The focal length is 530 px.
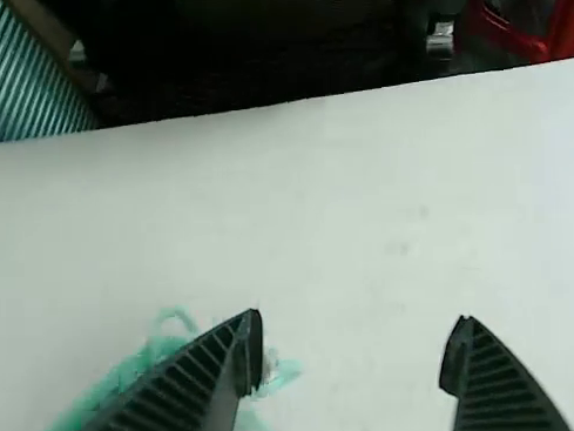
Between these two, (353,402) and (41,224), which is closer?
(353,402)

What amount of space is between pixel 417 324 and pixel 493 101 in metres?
0.202

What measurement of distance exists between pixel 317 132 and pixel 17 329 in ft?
0.931

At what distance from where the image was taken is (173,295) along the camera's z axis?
0.394 meters

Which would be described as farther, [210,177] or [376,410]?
[210,177]

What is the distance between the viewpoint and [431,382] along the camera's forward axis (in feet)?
1.063

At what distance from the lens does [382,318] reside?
1.154 feet

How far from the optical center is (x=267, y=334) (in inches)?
14.24

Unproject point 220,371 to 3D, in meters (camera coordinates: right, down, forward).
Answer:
(-0.014, 0.033, 0.111)

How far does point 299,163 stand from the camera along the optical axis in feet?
1.430

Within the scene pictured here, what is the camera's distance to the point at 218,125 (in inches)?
18.84

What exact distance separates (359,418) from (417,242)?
0.427 feet

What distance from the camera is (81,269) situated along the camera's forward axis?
16.72 inches

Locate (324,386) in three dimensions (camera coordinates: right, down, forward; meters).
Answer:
(0.024, 0.110, 0.335)

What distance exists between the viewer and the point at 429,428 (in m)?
0.310

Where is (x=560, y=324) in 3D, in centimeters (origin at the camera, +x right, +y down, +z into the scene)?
(17.3, 6.9, 32.9)

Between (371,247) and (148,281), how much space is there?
0.561 ft

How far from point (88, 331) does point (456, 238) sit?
0.909ft

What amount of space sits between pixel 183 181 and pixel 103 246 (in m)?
0.083

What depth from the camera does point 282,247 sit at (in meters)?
0.397

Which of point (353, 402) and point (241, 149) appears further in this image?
point (241, 149)
